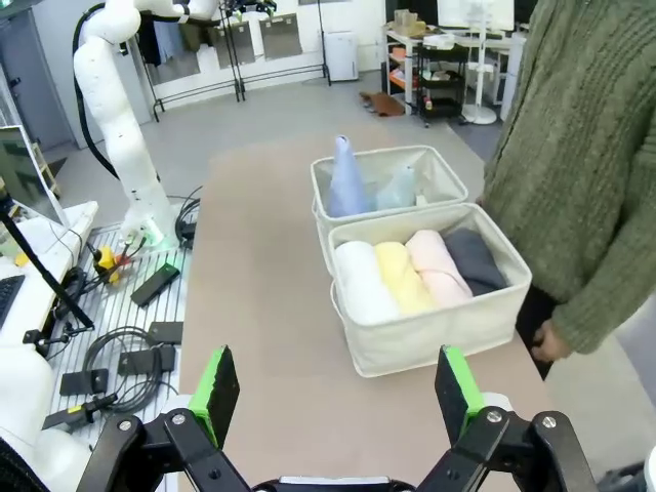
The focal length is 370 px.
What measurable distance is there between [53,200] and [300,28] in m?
3.773

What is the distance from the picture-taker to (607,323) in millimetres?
413

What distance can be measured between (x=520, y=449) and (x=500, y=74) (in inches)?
149.58

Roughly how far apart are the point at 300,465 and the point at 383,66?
3766mm

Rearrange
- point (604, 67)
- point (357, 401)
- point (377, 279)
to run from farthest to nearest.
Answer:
1. point (377, 279)
2. point (357, 401)
3. point (604, 67)

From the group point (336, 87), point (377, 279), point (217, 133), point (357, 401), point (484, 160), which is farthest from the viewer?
point (336, 87)

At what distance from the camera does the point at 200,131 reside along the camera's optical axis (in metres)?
3.386

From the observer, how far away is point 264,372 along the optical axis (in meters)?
0.595

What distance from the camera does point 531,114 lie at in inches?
20.77

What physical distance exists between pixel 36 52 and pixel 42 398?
14.598ft

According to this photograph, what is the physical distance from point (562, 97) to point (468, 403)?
53.3cm

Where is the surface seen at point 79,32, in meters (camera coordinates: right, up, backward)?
(-0.639, 0.570, -0.675)

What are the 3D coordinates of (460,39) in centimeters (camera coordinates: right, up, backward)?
(113.6, 185.0, -269.6)

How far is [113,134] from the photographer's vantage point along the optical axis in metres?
0.813

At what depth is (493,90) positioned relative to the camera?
10.305ft

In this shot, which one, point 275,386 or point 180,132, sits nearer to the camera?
point 275,386

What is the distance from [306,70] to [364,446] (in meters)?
4.348

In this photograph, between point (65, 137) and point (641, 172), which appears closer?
point (641, 172)

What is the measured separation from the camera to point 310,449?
494mm

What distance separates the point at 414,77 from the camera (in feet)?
9.728

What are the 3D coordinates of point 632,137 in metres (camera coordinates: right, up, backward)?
(0.399, 0.153, -0.353)

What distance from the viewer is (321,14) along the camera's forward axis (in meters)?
3.620
